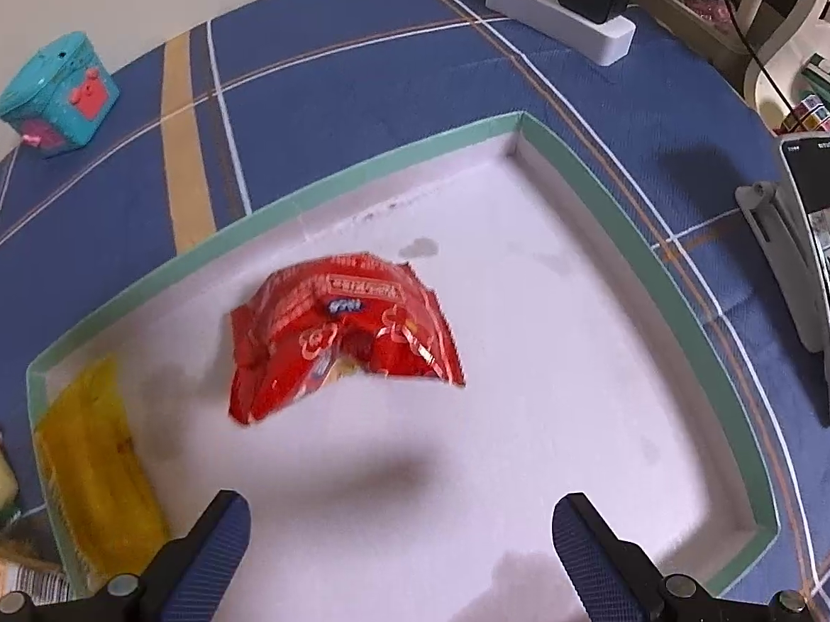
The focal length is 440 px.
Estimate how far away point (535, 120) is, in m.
0.174
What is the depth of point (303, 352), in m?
0.134
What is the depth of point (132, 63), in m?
0.279
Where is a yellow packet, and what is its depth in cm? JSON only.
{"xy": [94, 472], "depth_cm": 13.5}
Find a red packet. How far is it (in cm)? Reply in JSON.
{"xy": [339, 336], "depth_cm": 13.6}
